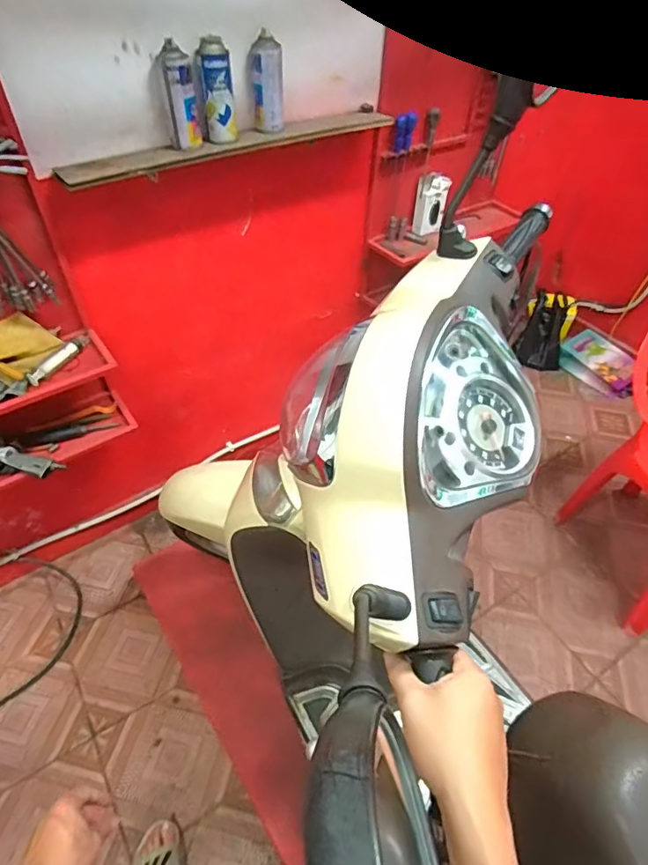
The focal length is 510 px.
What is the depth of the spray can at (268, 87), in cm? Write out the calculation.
Opposite edges: (264, 28), (267, 133)
Actual span ≈ 22.3 cm
Apparent span = √((267 − 264)² + (133 − 28)²) = 105 px
Distance = focal length × actual span / apparent span = 510 × 22.3 / 105 = 108.3 cm
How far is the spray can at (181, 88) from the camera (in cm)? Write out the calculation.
Opposite edges: (171, 38), (189, 150)
Actual span ≈ 21.7 cm
Apparent span = √((189 − 171)² + (150 − 38)²) = 113 px
Distance = focal length × actual span / apparent span = 510 × 21.7 / 113 = 97.9 cm
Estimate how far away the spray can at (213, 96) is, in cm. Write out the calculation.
Opposite edges: (208, 35), (222, 144)
Actual span ≈ 22.0 cm
Apparent span = √((222 − 208)² + (144 − 35)²) = 110 px
Distance = focal length × actual span / apparent span = 510 × 22.0 / 110 = 102.0 cm
